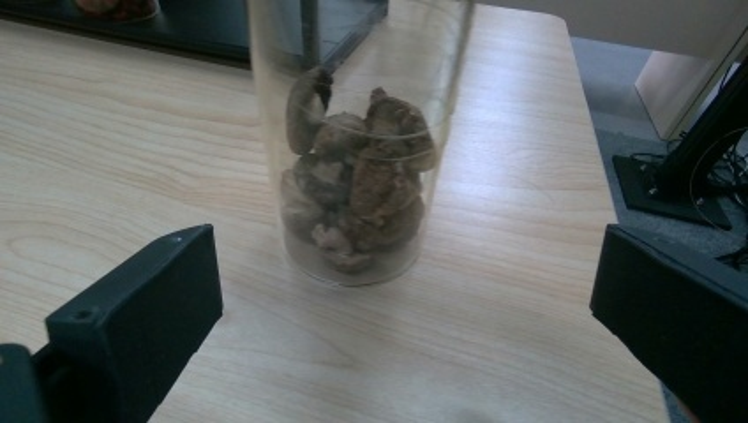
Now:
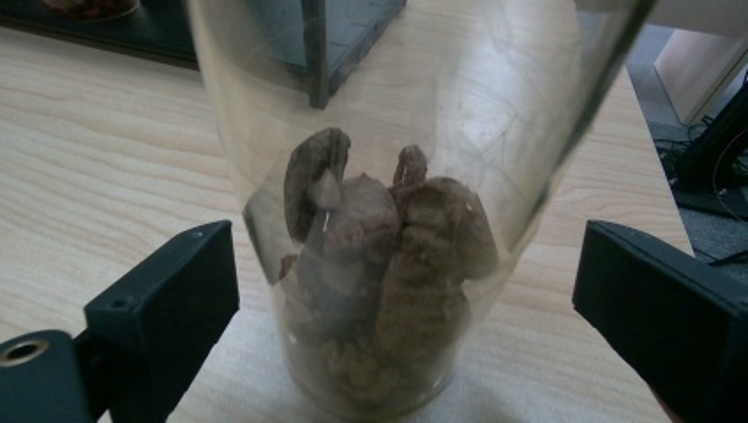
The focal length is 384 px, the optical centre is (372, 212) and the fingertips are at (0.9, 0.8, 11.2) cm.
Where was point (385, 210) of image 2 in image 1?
[357, 122]
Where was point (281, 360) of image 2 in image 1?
[282, 253]
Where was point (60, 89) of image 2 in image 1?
[95, 74]
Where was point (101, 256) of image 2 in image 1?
[138, 188]
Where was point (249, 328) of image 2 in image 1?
[256, 233]
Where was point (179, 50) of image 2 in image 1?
[196, 44]
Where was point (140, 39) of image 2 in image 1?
[162, 36]
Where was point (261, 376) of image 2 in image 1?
[266, 263]
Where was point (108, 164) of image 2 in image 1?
[140, 128]
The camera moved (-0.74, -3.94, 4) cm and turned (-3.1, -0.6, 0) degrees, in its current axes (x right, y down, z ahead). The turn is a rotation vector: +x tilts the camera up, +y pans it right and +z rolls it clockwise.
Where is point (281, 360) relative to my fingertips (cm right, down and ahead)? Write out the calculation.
In image 1: (282, 253)
Lens distortion: small
With the camera's turn undone = (282, 253) rotated by (3.1, 0.6, 0) degrees = (287, 232)
Shift in y = 232 - 360 = -128 px
Pixels from centre = 232 - 212 = 20 px
Depth = (focal length * move down - pixels from centre * move ahead) / shift = (384 * (-3.94) - 20 * 4) / (-128) = (-1512.96 - 80) / (-128) = -1592.96 / (-128) = 12.4 cm
Right of the camera = (x - centre x) * depth / focal length = (281 - 372) * 12.4 / 384 = -2.9 cm
Down from the camera = (y - centre y) * depth / focal length = (360 - 212) * 12.4 / 384 = 4.8 cm
From the fingertips = (right, down, depth) - fingertips = (-2.9, 4.8, 12.4) - (0.9, 0.8, 11.2) = (-3.8, 4.0, 1.2) cm
Is that point where the fingertips would close? no
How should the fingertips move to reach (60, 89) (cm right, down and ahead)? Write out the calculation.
In image 1: (95, 74)
Lens distortion: small
With the camera's turn undone = (95, 74) rotated by (3.1, 0.6, 0) degrees = (95, 51)
Shift in y = 51 - 89 = -38 px
Pixels from centre = 51 - 212 = -161 px
Depth = (focal length * move down - pixels from centre * move ahead) / shift = (384 * (-3.94) - (-161) * 4) / (-38) = (-1512.96 - (-644)) / (-38) = -868.96 / (-38) = 22.9 cm
Right of the camera: about -18.8 cm
Down from the camera: about -7.4 cm
From the fingertips = (right, down, depth) - fingertips = (-18.8, -7.4, 22.9) - (0.9, 0.8, 11.2) = (-19.7, -8.2, 11.7) cm
Is that point where the fingertips would close? no
